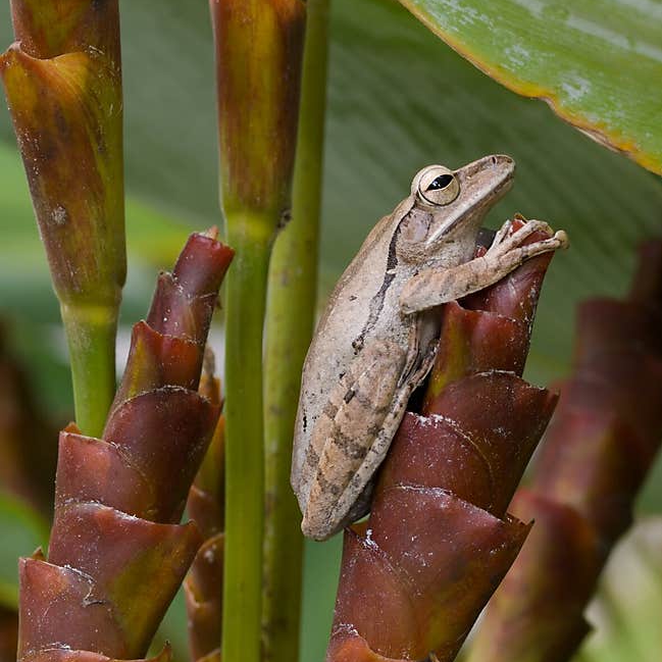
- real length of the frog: 0.060 meters
